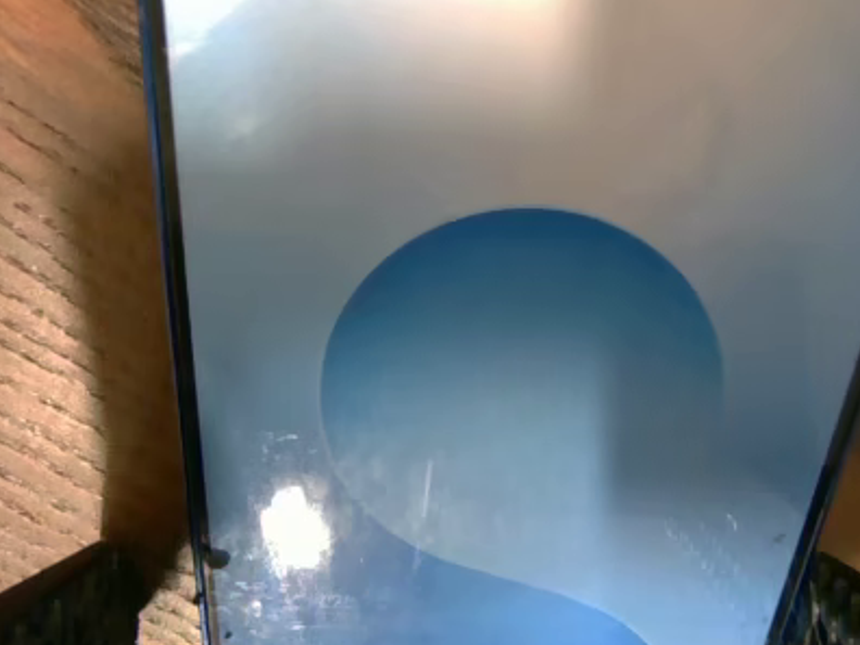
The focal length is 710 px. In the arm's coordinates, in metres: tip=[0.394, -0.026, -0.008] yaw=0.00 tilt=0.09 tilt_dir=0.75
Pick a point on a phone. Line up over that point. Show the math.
Phone: pixel (550, 163)
Going straight down, the gripper lands at: (454, 584)
Error right in the picture ≈ 0.008 m
Error up in the picture ≈ 0.057 m
Picture right, in the arm's axes = (cos(yaw), sin(yaw)) = (cos(0.00), sin(0.00)) = (1.000, 0.000)
Picture up, in the arm's axes = (-sin(yaw), cos(yaw)) = (0.000, 1.000)
Move = error right × picture right + error up × picture up = 0.008 × (1.000, 0.000) + 0.057 × (0.000, 1.000) = (0.008, 0.057) m
Target = tip + move = (0.394, -0.026) + (0.008, 0.057) = (0.402, 0.031) m
Length of the move = √(0.008² + 0.057²) = 0.058 m
Lined up already (within 0.02 m)? 0.058 ≥ 0.02, so no
